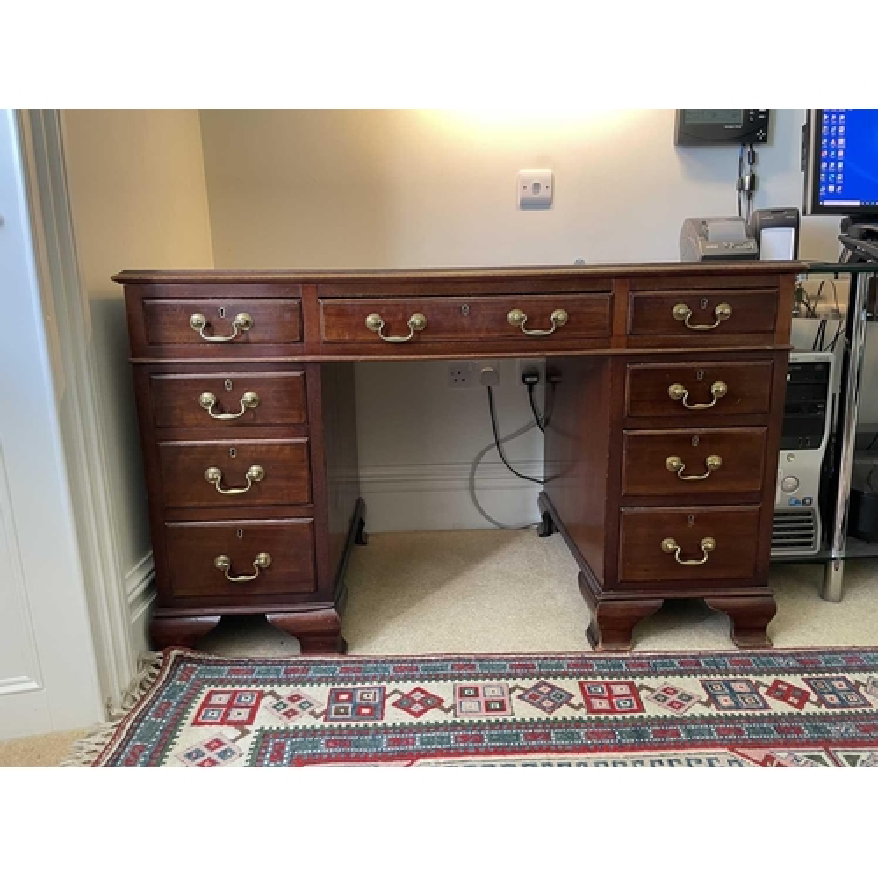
[request] How long is it, the computer tower? Reply in plain English.
[reply] 0.45m, roughly.
[request] Okay, and how long is the mahogany pedestal desk? Reply in plain English.
[reply] 1.27m, roughly.
[request] Which is nearer to the camera, would you say: the white door frame at pixel 76,399 or the computer tower? Reply in plain English.
[reply] The nearer one is the white door frame.
[request] What distance is the printer from the camera at? Reply in plain English.
[reply] Maybe 1.98m.
